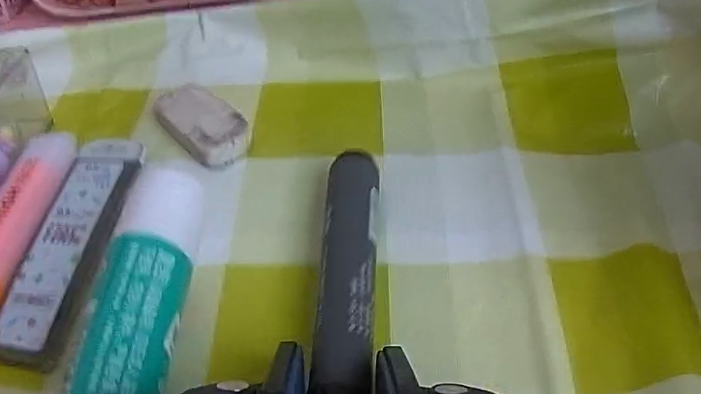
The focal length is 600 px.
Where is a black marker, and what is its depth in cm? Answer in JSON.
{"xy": [345, 288], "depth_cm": 17.0}
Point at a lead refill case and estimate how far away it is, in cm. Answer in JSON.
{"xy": [66, 263], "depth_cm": 20.2}
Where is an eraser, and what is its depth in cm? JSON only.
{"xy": [205, 124], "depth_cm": 24.7}
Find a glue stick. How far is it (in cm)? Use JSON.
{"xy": [140, 296], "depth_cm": 16.6}
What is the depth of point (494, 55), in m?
0.259
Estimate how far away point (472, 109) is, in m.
0.257
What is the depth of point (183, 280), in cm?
18.1
